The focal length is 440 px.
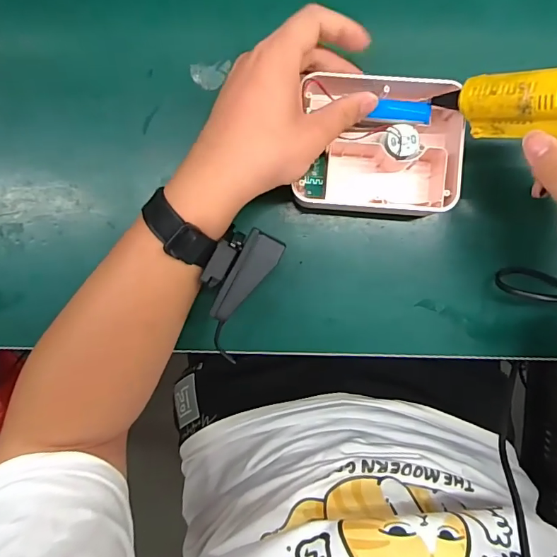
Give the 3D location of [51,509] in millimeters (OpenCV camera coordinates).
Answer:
(-153, 156, 294)

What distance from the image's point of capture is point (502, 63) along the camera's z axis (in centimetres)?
36.1

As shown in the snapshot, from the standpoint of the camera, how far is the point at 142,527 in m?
0.81

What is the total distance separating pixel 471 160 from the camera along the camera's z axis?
14.27 inches

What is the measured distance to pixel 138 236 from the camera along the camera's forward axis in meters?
0.30

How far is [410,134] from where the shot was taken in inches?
13.07

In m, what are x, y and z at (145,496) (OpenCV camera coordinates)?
(-0.250, 0.409, 0.820)

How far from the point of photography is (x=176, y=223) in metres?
0.28

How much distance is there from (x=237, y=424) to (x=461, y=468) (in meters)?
0.25

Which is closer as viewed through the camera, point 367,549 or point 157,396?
point 367,549

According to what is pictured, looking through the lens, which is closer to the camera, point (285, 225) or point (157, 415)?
point (285, 225)

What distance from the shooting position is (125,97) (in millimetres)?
376

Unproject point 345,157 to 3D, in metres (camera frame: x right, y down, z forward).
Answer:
(0.055, -0.100, 0.361)

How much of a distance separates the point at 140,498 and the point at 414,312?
687 mm

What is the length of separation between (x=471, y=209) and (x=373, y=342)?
14.1 cm

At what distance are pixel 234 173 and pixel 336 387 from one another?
418 mm

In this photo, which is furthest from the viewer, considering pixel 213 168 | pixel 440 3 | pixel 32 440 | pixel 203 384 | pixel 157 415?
pixel 157 415

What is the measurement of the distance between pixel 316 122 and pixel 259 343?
0.18 m

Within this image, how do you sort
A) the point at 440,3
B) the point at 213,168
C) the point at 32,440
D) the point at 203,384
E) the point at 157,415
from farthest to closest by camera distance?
the point at 157,415
the point at 203,384
the point at 440,3
the point at 32,440
the point at 213,168

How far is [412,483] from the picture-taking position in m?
0.42

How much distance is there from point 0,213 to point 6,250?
3.3 cm

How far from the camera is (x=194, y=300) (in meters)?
0.35

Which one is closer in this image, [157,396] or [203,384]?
[203,384]
